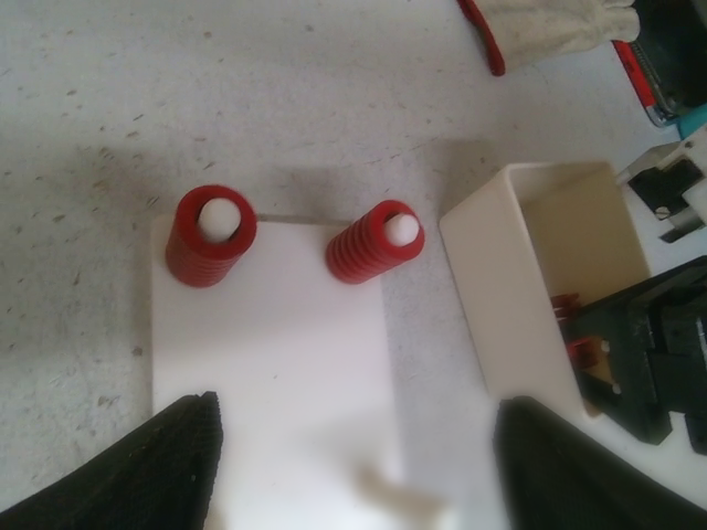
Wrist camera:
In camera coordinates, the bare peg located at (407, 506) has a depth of eighteen centimetres.
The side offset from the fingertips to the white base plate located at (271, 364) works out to five centimetres to the left.
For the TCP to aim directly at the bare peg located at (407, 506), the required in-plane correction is two centimetres to the right and nine centimetres down.
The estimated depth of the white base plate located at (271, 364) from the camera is twenty-one centimetres.
